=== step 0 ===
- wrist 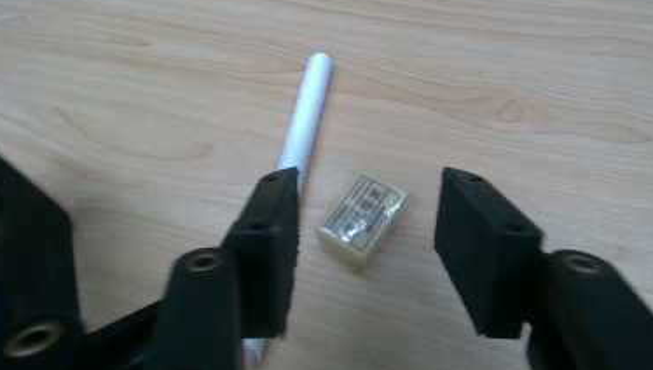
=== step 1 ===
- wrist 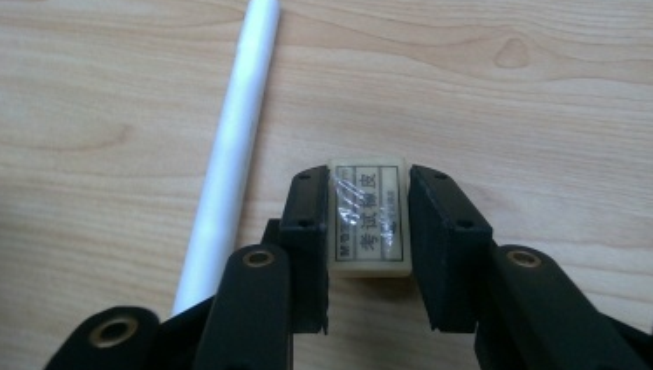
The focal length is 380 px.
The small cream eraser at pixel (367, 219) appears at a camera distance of 92 mm.
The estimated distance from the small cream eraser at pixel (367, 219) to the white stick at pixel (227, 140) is 55 mm.
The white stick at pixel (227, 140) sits 120 mm from the camera.
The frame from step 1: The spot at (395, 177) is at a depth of 96 mm.
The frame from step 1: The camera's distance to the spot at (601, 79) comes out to 128 mm.
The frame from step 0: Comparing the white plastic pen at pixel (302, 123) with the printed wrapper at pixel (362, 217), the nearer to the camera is the printed wrapper.
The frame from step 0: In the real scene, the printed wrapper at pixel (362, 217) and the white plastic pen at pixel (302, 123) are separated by 54 mm, point to point.
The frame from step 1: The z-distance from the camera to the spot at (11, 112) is 148 mm.
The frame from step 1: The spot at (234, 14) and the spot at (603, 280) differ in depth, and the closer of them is the spot at (603, 280).
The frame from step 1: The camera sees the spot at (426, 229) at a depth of 81 mm.
